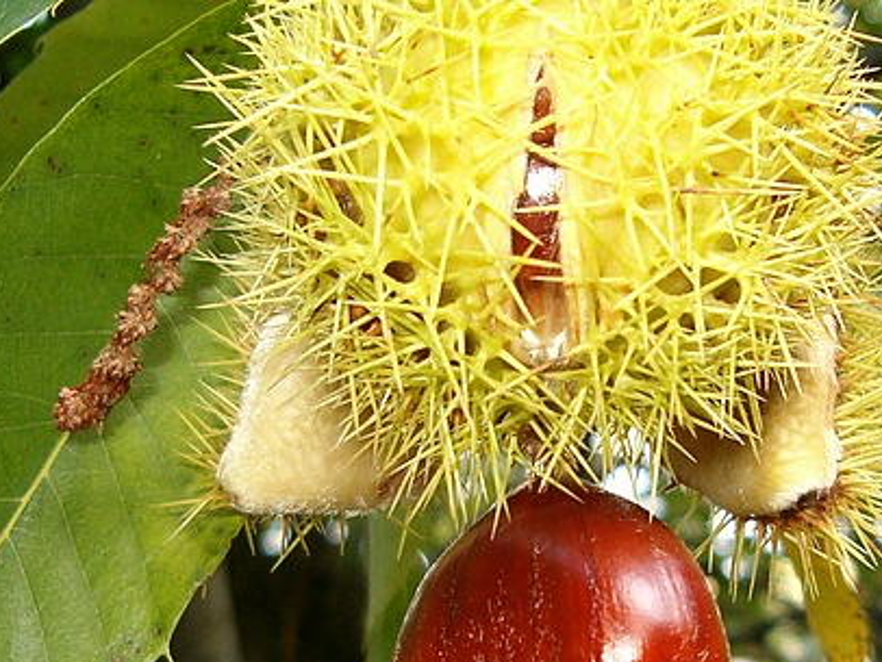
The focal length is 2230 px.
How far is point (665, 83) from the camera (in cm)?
17.5
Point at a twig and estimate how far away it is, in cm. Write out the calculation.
Location: (142, 311)
Edges: (70, 433), (220, 174)
Size in the image = √((220 − 70)² + (433 − 174)²) = 299 px
True size ≈ 2.7 cm
Distance from the camera = focal length × true size ÷ size in the image = 2230 × 2.7 ÷ 299 = 20.1 cm
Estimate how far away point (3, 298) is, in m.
0.204
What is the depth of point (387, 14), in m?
0.178
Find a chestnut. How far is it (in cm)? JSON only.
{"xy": [559, 658], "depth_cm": 18.6}
